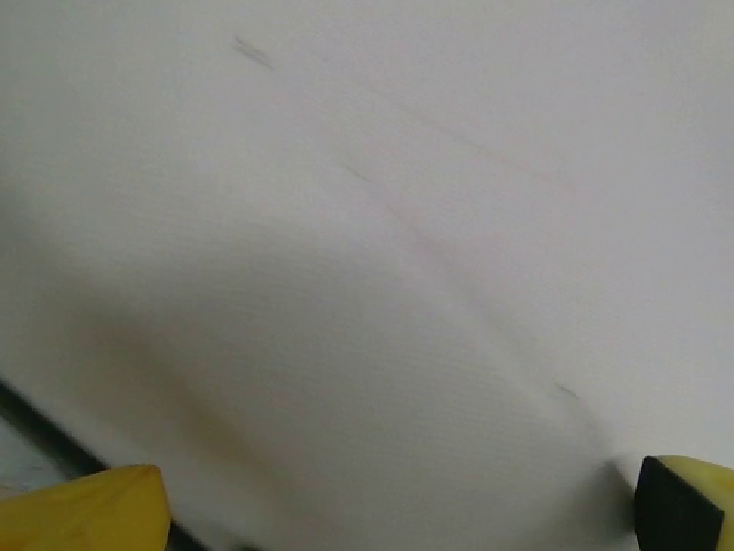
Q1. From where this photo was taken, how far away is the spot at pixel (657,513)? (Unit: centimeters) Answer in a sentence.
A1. Relative to the camera, the spot at pixel (657,513) sits at a depth of 8.5 cm.

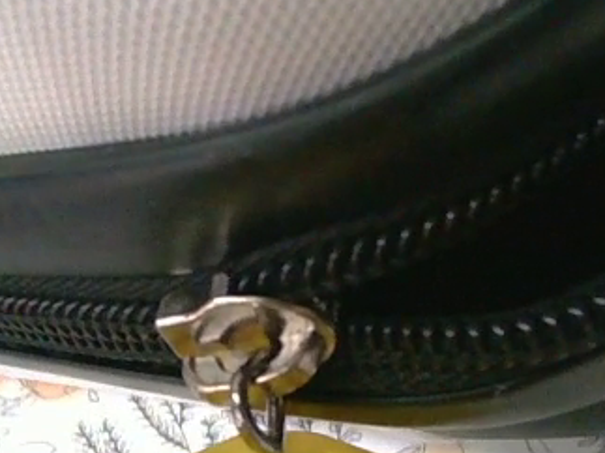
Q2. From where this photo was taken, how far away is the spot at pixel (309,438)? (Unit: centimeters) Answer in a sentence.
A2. Relative to the camera, the spot at pixel (309,438) sits at a depth of 8.8 cm.

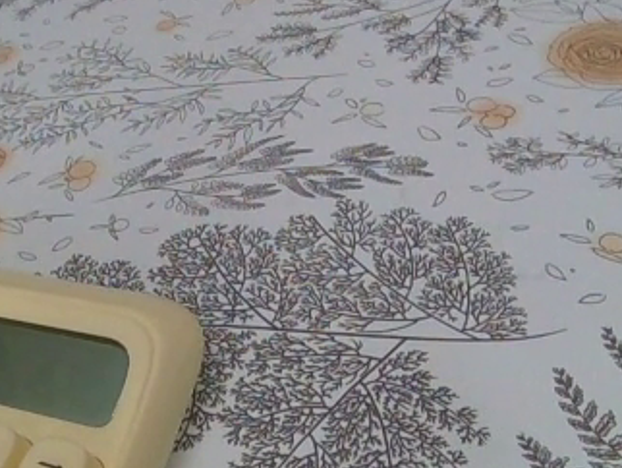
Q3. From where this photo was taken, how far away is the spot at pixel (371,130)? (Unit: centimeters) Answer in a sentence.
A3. Relative to the camera, the spot at pixel (371,130) sits at a depth of 26.6 cm.

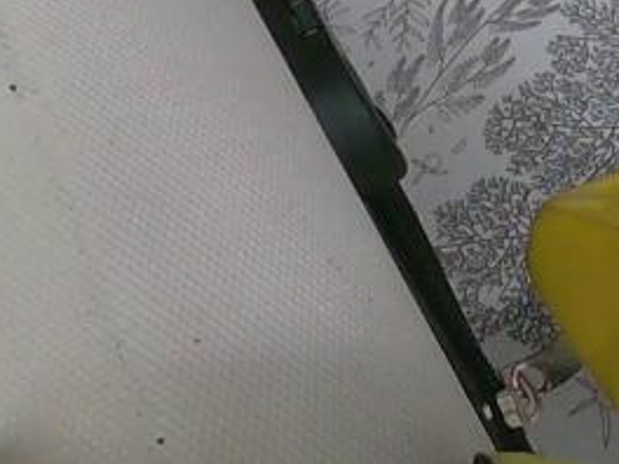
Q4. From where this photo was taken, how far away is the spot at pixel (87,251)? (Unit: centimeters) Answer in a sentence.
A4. Relative to the camera, the spot at pixel (87,251) sits at a depth of 10.7 cm.

